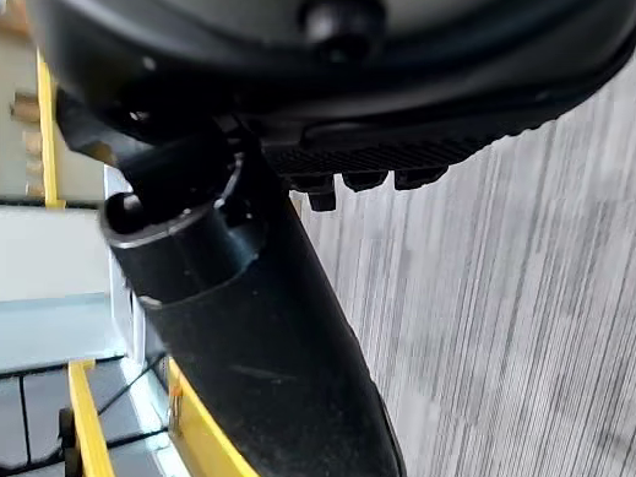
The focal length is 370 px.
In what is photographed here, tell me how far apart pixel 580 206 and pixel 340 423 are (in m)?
0.618

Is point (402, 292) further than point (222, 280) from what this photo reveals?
Yes

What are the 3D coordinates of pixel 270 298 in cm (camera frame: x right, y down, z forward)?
(-0.8, 1.0, 6.2)

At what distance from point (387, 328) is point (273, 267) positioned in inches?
32.71

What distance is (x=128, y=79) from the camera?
0.154 ft

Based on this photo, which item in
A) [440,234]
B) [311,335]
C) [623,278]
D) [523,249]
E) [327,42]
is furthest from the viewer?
[440,234]

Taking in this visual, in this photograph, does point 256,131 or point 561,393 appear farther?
point 561,393

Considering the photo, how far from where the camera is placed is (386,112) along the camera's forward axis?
51 millimetres

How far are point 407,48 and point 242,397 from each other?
2.42 inches

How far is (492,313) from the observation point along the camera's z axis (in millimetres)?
652

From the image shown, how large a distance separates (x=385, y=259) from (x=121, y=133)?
32.48 inches

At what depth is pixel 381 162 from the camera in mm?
70

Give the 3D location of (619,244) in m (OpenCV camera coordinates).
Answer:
(0.417, 0.009, 0.511)

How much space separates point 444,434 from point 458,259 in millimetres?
362

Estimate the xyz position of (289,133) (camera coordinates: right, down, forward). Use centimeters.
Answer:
(-0.4, -1.6, 5.7)

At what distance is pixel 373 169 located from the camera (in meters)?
0.075

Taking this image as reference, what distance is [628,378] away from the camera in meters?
0.496

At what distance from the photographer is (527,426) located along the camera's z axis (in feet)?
1.959

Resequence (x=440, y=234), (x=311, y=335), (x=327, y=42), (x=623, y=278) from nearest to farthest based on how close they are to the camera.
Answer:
(x=327, y=42)
(x=311, y=335)
(x=623, y=278)
(x=440, y=234)

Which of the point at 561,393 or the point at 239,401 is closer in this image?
the point at 239,401

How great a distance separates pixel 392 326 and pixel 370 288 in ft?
0.359

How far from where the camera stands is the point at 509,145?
2.083 ft

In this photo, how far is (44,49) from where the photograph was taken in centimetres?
4.9
